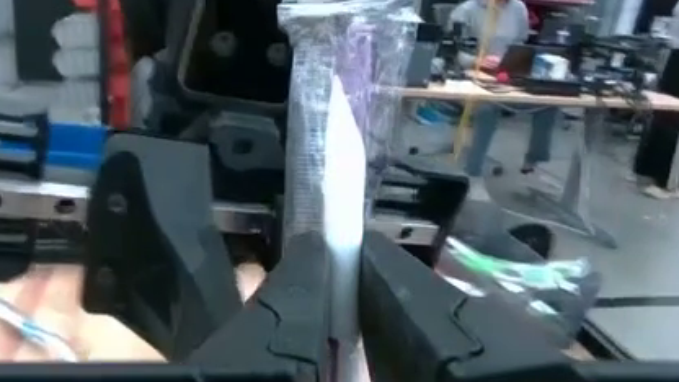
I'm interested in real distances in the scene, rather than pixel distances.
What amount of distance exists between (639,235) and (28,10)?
13.912ft

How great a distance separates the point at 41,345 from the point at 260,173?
14.98 inches

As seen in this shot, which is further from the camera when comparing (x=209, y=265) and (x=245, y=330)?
(x=209, y=265)

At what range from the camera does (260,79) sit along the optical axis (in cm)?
17.7

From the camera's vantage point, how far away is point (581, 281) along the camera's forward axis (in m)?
0.535

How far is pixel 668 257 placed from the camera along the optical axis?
2.898 meters

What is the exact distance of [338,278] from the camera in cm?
9.7

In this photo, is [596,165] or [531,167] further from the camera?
[531,167]

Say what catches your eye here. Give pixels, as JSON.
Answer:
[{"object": "clear-wrapped toothbrush", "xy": [323, 177]}]

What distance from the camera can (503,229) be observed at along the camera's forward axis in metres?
0.679

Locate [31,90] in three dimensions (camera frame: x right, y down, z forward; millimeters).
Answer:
(-2214, -719, 3544)

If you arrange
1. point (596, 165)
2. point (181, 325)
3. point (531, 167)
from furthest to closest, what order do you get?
point (531, 167) > point (596, 165) > point (181, 325)

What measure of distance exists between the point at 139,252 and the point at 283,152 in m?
0.058

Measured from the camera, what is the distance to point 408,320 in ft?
0.232

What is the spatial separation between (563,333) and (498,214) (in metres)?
0.181

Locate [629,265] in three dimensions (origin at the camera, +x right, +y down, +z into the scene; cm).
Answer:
(141.5, 36.1, 275.5)

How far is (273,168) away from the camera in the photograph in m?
0.178

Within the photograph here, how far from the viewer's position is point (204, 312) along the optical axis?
0.120 meters
